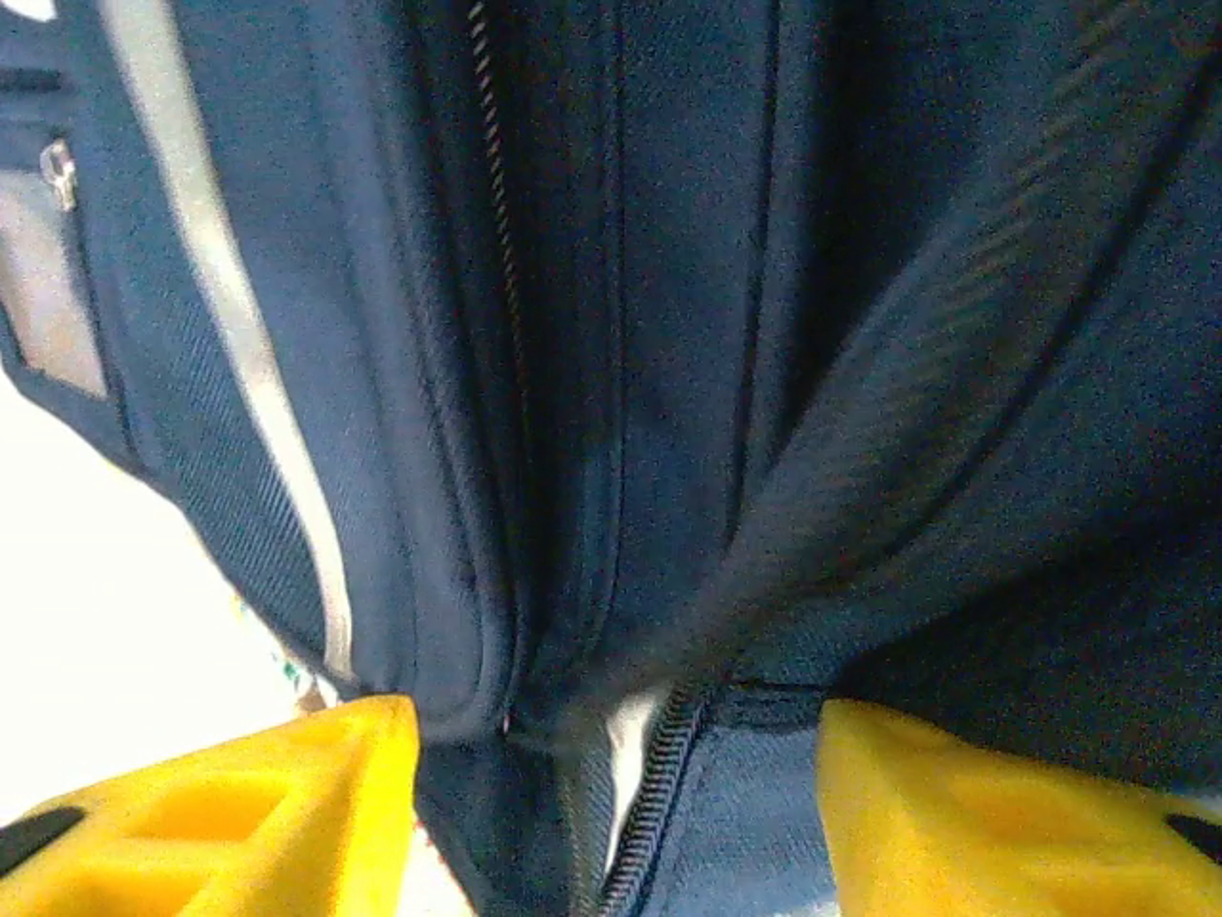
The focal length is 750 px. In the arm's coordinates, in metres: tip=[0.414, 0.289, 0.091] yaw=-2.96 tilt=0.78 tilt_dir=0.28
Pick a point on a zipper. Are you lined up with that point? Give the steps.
Zipper: at (673, 740)
Going straight down, the gripper lands at: (669, 693)
Offset right in the image ≈ 0.001 m
Offset up in the image ≈ -0.008 m
Image right, in the arm's axes = (cos(yaw), sin(yaw)) = (cos(-2.96), sin(-2.96)) = (-0.984, -0.181)
Image up, in the arm's axes = (-sin(yaw), cos(yaw)) = (0.181, -0.984)
Move = offset right × image right + offset up × image up = 0.001 × (-0.984, -0.181) + (-0.008) × (0.181, -0.984) = (-0.002, 0.008) m
Goal = tip + move = (0.414, 0.289) + (-0.002, 0.008) = (0.412, 0.297) m
Distance to move = √((-0.002)² + 0.008²) = 0.008 m
Lined up (within 0.02 m)? 0.008 < 0.02, so yes
